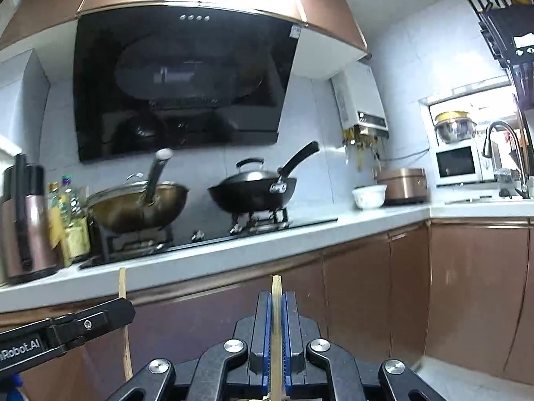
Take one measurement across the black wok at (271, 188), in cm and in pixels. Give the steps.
Physical span: about 13.9 cm
Opposite edges: (264, 170), (280, 208)
Span in the image = sqrt((280 - 264)^2 + (208 - 170)^2) = 41 px
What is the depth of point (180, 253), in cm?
44.6
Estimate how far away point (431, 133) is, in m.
1.209
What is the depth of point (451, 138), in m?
1.058
